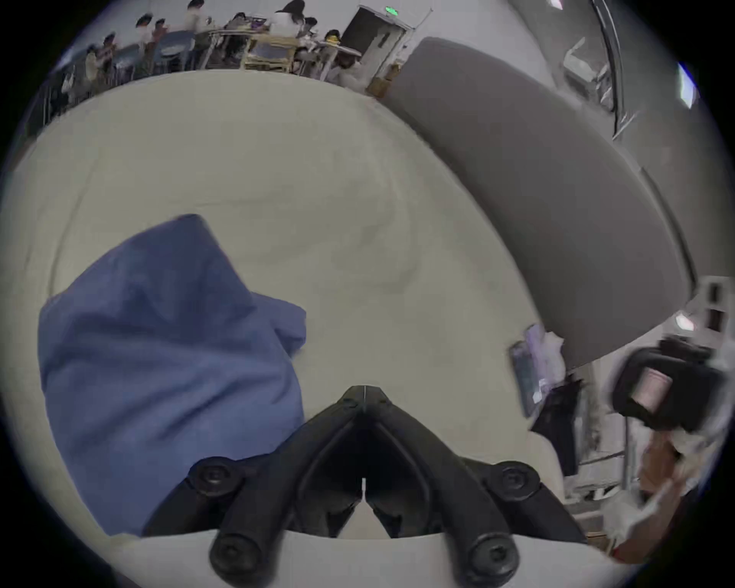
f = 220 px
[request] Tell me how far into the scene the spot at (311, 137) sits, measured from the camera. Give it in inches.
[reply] Its depth is about 13.2 in.
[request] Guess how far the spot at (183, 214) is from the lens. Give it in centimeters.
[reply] It's roughly 16.2 cm from the lens.
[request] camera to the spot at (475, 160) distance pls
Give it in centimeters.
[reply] Depth: 56.6 cm.
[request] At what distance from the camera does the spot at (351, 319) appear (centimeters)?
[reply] Looks like 21.3 cm.
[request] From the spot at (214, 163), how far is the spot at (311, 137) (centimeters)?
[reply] Roughly 20.2 cm.
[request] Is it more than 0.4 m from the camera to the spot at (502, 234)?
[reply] yes
